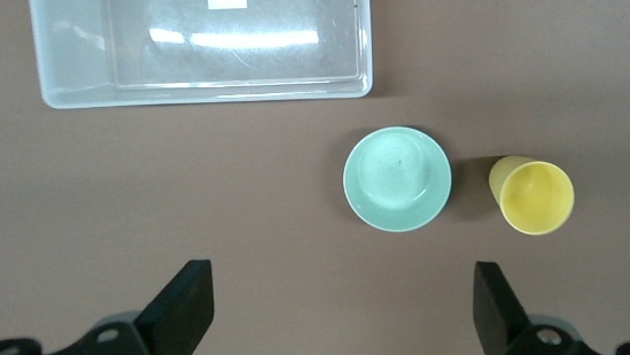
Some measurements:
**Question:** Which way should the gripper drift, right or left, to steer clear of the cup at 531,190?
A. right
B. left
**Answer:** B

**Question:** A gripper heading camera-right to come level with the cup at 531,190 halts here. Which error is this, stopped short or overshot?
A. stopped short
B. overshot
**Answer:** A

